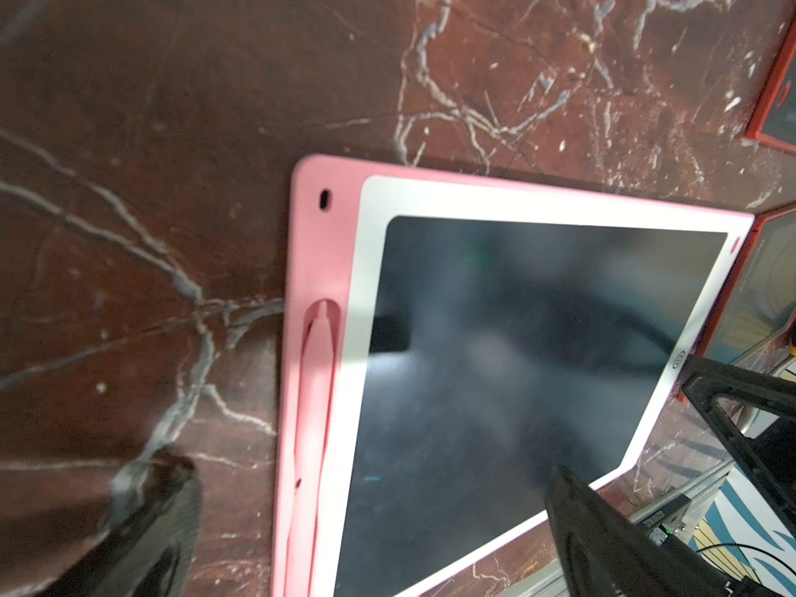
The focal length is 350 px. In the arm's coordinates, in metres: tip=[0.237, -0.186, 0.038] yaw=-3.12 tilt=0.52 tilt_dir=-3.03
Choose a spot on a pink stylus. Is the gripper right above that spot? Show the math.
Pink stylus: pixel (316, 353)
Spot straight below the gripper: (344, 434)
Gap right in the picture ≈ -0.007 m
Gap up in the picture ≈ 0.030 m
Picture right, in the arm's axes = (cos(yaw), sin(yaw)) = (cos(-3.12), sin(-3.12)) = (-1.000, -0.022)
Picture up, in the arm's axes = (-sin(yaw), cos(yaw)) = (0.022, -1.000)
Move = gap right × picture right + gap up × picture up = -0.007 × (-1.000, -0.022) + 0.030 × (0.022, -1.000) = (0.008, -0.030) m
Goal = tip + move = (0.237, -0.186) + (0.008, -0.030) = (0.245, -0.216) m
Length of the move = √(0.008² + (-0.030)²) = 0.031 m
Lined up (within 0.02 m)? 0.031 ≥ 0.02, so no
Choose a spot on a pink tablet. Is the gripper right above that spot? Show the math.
Pink tablet: pixel (496, 312)
Spot straight below the gripper: (344, 434)
Gap right in the picture ≈ 0.061 m
Gap up in the picture ≈ 0.025 m
Picture right, in the arm's axes = (cos(yaw), sin(yaw)) = (cos(-3.12), sin(-3.12)) = (-1.000, -0.022)
Picture up, in the arm's axes = (-sin(yaw), cos(yaw)) = (0.022, -1.000)
Move = gap right × picture right + gap up × picture up = 0.061 × (-1.000, -0.022) + 0.025 × (0.022, -1.000) = (-0.060, -0.026) m
Goal = tip + move = (0.237, -0.186) + (-0.060, -0.026) = (0.177, -0.212) m
Length of the move = √((-0.060)² + (-0.026)²) = 0.065 m
Lined up (within 0.02 m)? 0.065 ≥ 0.02, so no
